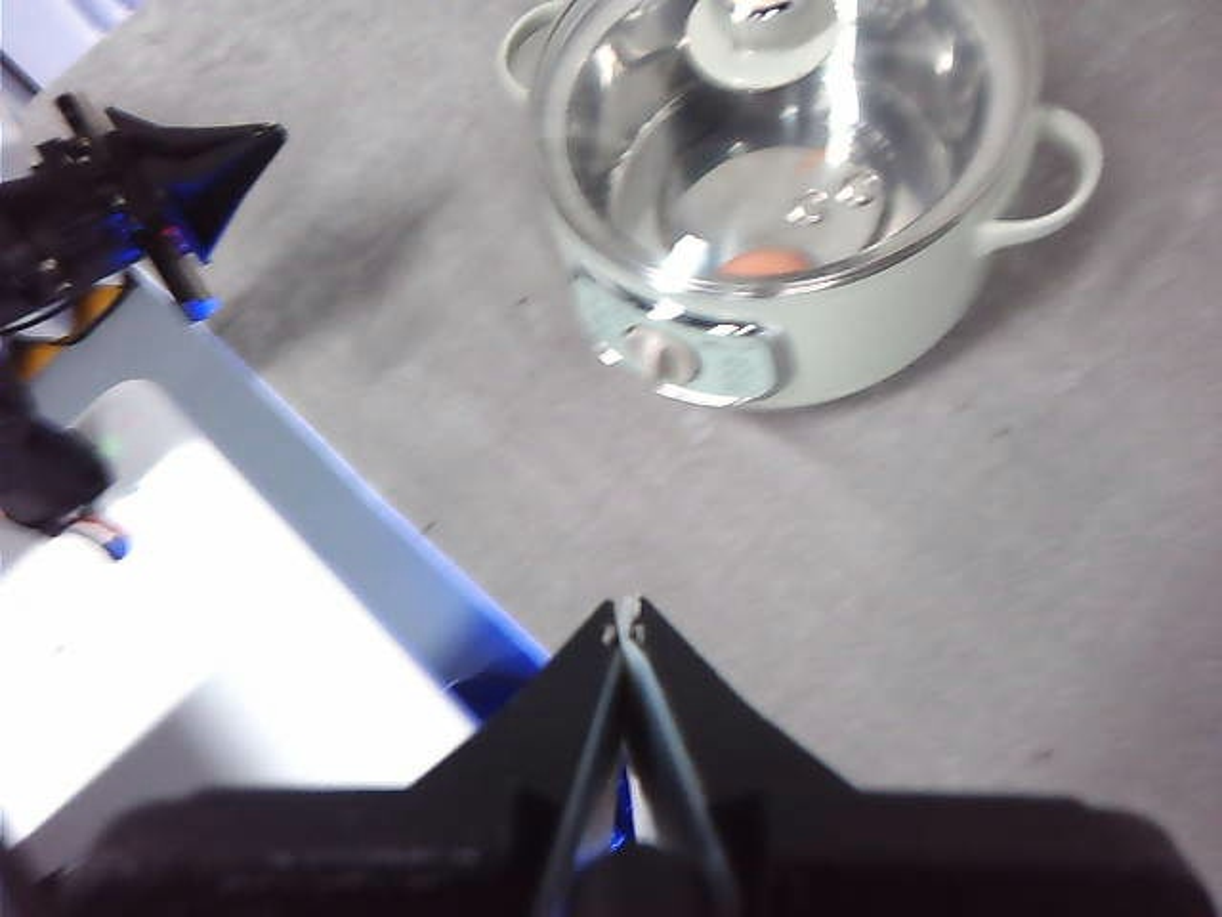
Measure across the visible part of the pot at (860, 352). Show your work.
True span ≈ 24.2 cm
Edge pixels: (552, 205), (1085, 205)
Apparent span = 1085 − 552 = 533 px
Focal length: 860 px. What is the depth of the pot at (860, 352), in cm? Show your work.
Distance = focal length × true span / apparent span = 860 × 24.2 / 533 = 39.0 cm
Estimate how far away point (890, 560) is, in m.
0.458
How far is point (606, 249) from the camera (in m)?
0.405
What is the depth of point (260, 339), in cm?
58.7
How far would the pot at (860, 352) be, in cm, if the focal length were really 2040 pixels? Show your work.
Distance = focal length × true span / apparent span = 2040 × 24.2 / 533 = 92.6 cm
